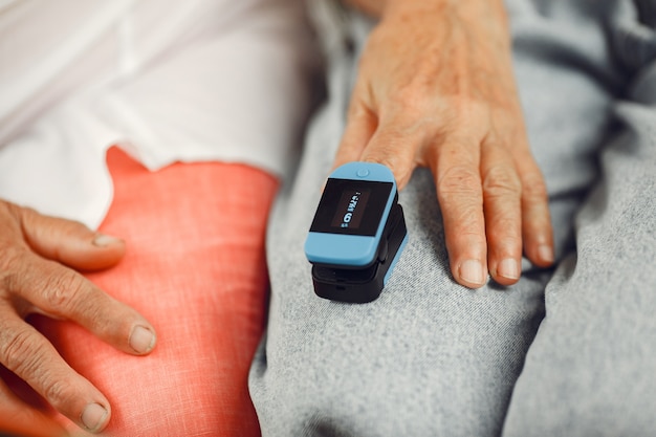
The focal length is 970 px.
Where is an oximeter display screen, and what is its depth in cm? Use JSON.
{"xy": [351, 206], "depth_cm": 39.8}
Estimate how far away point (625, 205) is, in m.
0.412
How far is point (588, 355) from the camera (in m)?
0.360
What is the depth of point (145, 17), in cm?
53.4
